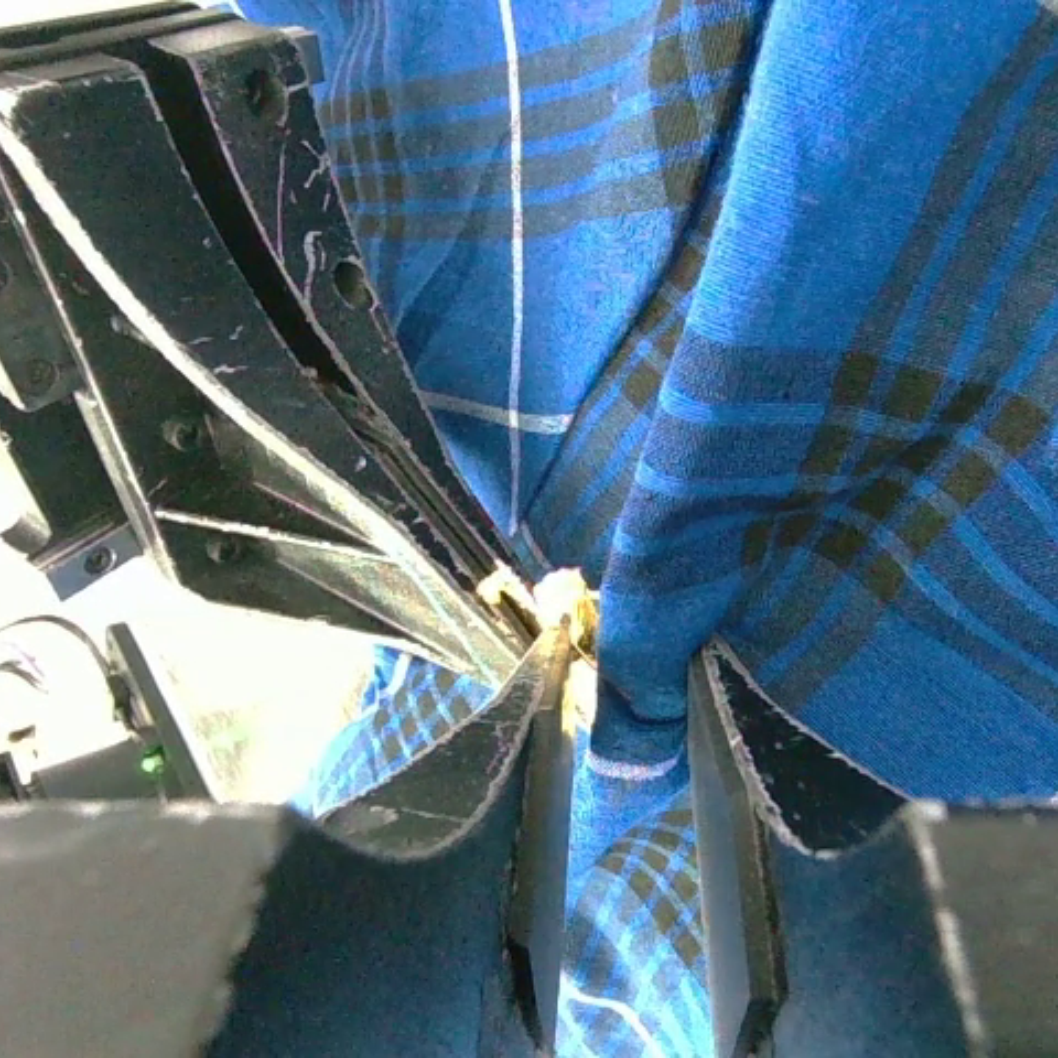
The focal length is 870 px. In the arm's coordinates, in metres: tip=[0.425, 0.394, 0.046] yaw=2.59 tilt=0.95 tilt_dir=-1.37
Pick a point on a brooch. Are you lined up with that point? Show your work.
Brooch: pixel (554, 598)
Where the gripper would land if lowered vertically: (632, 651)
Error right in the picture: about -0.021 m
Error up in the picture: about 0.005 m
Picture right, in the arm's axes = (cos(yaw), sin(yaw)) = (cos(2.59), sin(2.59)) = (-0.852, 0.524)
Picture up, in the arm's axes = (-sin(yaw), cos(yaw)) = (-0.524, -0.852)
Move = error right * picture right + error up * picture up = -0.021 * (-0.852, 0.524) + 0.005 * (-0.524, -0.852) = (0.015, -0.015) m
Target = tip + move = (0.425, 0.394) + (0.015, -0.015) = (0.440, 0.379) m
Length of the move = sqrt(0.015^2 + (-0.015)^2) = 0.021 m
Lined up (within 0.02 m)? 0.021 >= 0.02, so no
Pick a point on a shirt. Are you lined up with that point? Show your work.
Shirt: pixel (935, 441)
Where the gripper would land if lowered vertically: (632, 651)
Error right in the picture: about 0.046 m
Error up in the picture: about 0.039 m
Picture right, in the arm's axes = (cos(yaw), sin(yaw)) = (cos(2.59), sin(2.59)) = (-0.852, 0.524)
Picture up, in the arm's axes = (-sin(yaw), cos(yaw)) = (-0.524, -0.852)
Move = error right * picture right + error up * picture up = 0.046 * (-0.852, 0.524) + 0.039 * (-0.524, -0.852) = (-0.060, -0.009) m
Target = tip + move = (0.425, 0.394) + (-0.060, -0.009) = (0.365, 0.385) m
Length of the move = sqrt((-0.060)^2 + (-0.009)^2) = 0.061 m
Lined up (within 0.02 m)? 0.061 >= 0.02, so no
